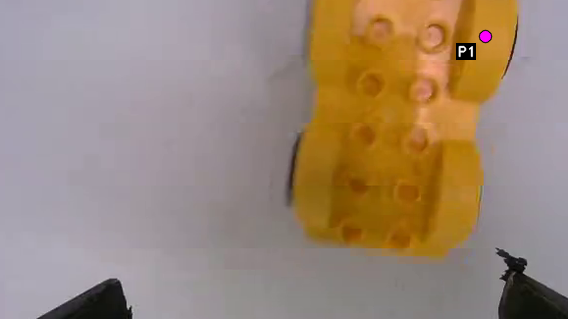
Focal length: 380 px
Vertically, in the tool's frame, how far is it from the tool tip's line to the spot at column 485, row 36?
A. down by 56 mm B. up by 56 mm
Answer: B.
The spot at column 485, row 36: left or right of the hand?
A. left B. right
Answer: B.
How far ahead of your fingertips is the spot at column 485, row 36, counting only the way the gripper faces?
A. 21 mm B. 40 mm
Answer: B.
